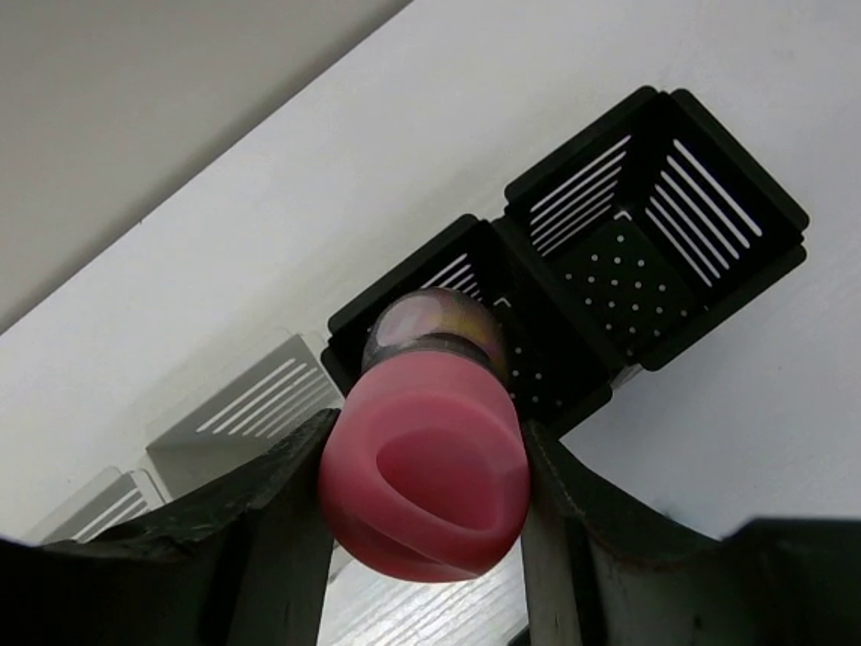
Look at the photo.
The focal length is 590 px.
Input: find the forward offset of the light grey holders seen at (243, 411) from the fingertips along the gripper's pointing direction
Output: Close to 6.3 centimetres.
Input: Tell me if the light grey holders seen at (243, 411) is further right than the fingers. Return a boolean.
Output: False
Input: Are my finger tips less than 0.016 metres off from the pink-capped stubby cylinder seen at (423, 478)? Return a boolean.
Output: False
